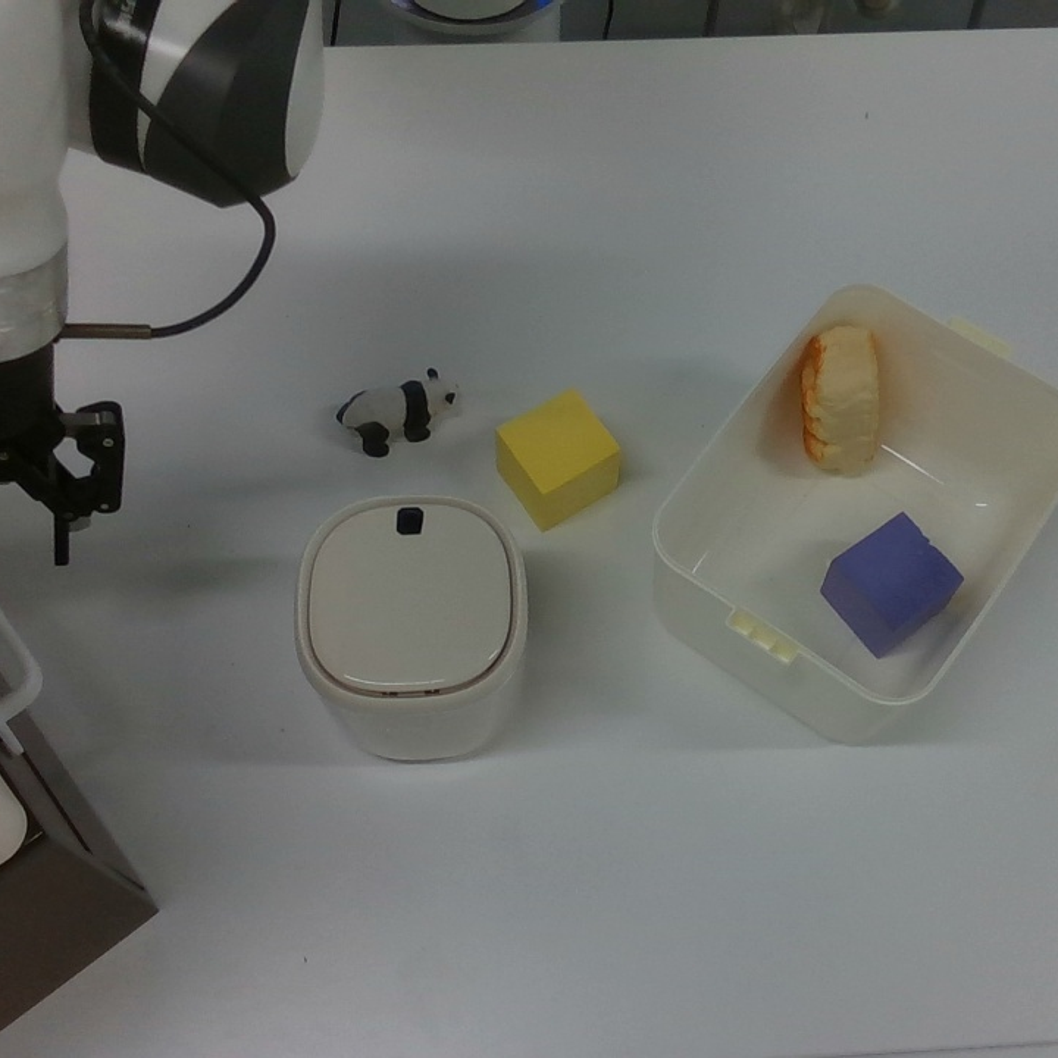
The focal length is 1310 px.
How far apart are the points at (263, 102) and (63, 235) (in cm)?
10.6
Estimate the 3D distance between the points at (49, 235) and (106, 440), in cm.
13.7
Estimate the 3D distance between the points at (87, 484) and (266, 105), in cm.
25.1
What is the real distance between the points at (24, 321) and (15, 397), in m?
0.050
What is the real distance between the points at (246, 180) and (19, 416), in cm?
15.8
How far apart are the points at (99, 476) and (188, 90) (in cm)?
22.4
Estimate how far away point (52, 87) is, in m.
0.517
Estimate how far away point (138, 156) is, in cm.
59.5
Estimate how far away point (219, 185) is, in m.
0.593
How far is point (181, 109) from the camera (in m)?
0.568
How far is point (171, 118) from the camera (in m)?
0.571
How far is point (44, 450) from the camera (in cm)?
67.1
